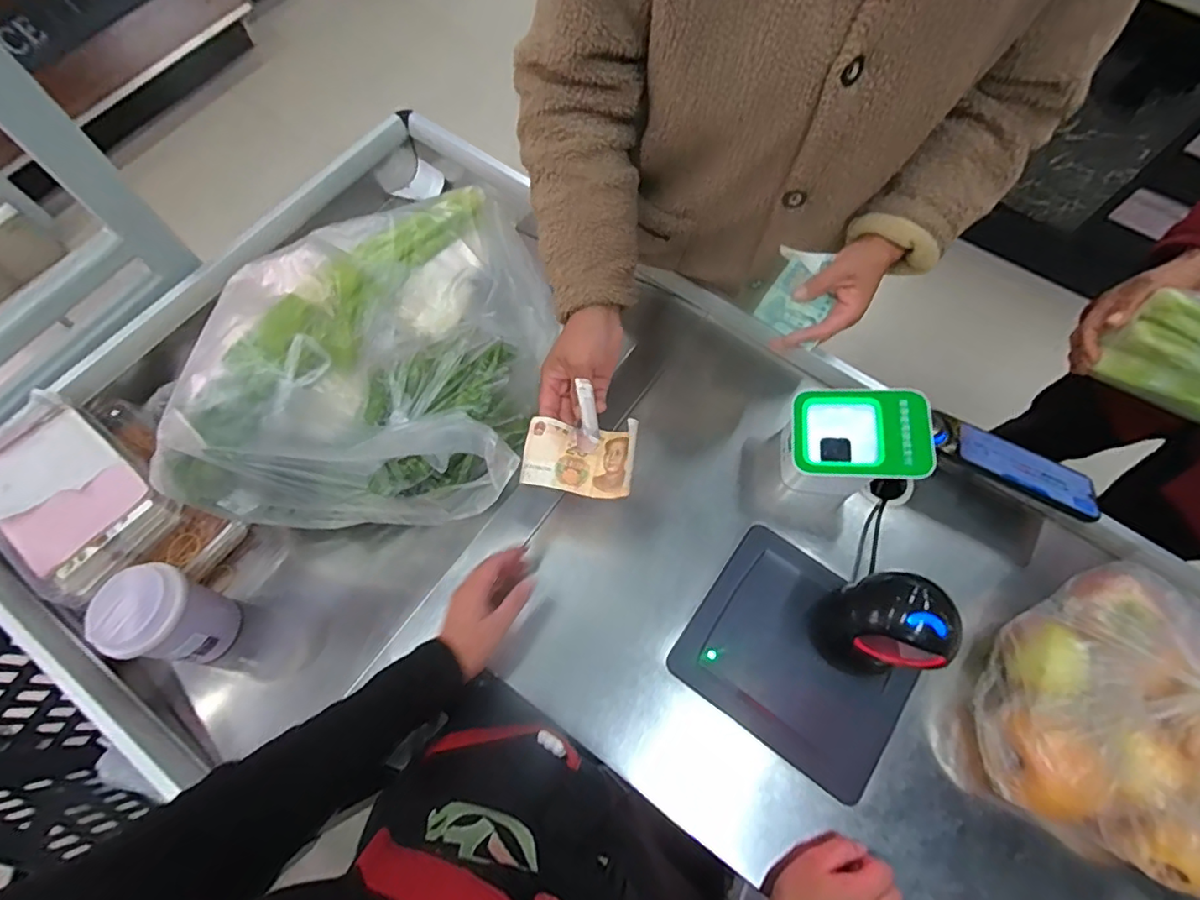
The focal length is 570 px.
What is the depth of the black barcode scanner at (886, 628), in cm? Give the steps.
Edge pixels: (810, 624), (961, 624)
Physical size ≈ 14.8 cm
Size in pixels = 961 − 810 = 151 px
Distance from the camera = focal length × physical size / size in pixels = 570 × 14.8 / 151 = 55.9 cm
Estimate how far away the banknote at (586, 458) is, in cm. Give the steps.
Edge pixels: (522, 457), (634, 457)
Physical size ≈ 10.6 cm
Size in pixels = 634 − 522 = 112 px
Distance from the camera = focal length × physical size / size in pixels = 570 × 10.6 / 112 = 53.9 cm
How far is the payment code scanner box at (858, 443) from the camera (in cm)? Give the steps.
Edge pixels: (781, 444), (935, 445)
Physical size ≈ 17.9 cm
Size in pixels = √((935 − 781)² + (445 − 444)²) = 154 px
Distance from the camera = focal length × physical size / size in pixels = 570 × 17.9 / 154 = 66.3 cm
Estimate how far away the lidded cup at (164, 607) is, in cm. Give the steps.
Edge pixels: (86, 610), (243, 616)
Physical size ≈ 16.8 cm
Size in pixels = √((243 − 86)² + (616 − 610)²) = 157 px
Distance from the camera = focal length × physical size / size in pixels = 570 × 16.8 / 157 = 61.0 cm
